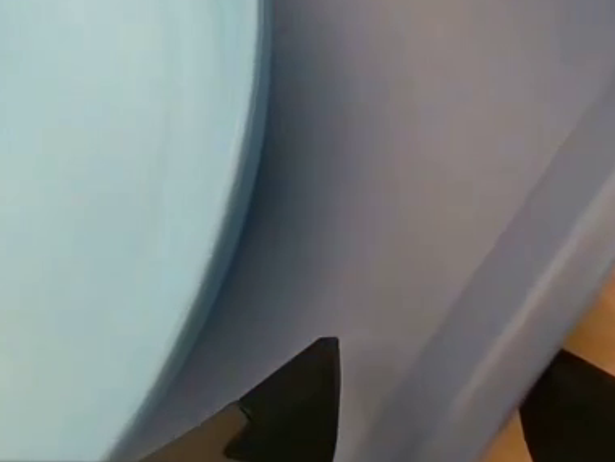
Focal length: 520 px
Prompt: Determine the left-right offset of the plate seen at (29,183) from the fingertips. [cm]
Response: About 11.5 centimetres to the left, I think.

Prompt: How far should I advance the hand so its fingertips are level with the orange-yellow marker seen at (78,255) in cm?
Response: I don't see the orange-yellow marker anywhere in the frame.

